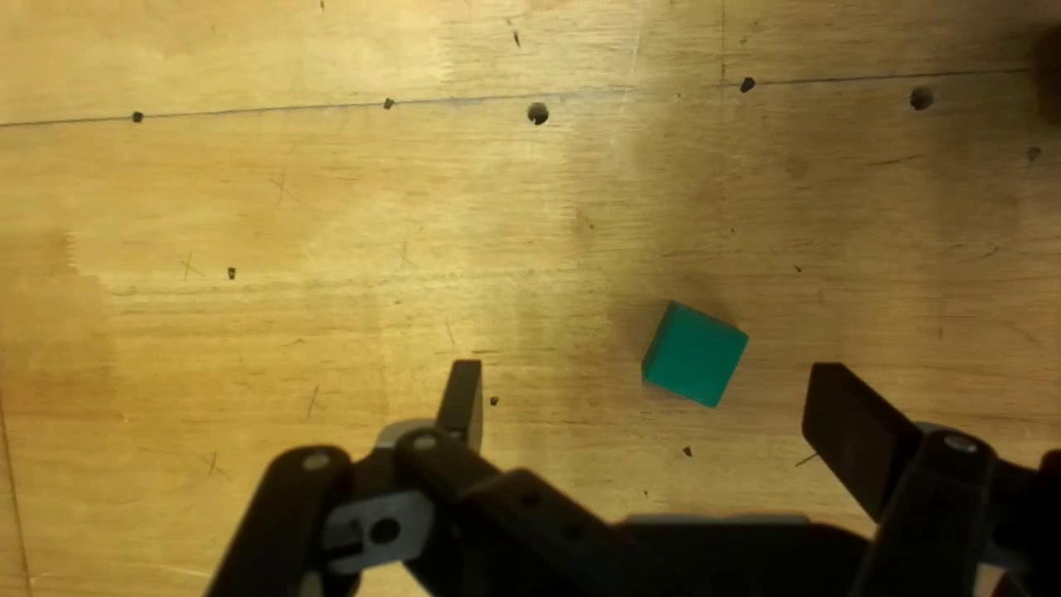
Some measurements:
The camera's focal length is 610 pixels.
The small green cubic block is roughly 3 cm across.
The small green cubic block has a depth from the camera of 25 cm.
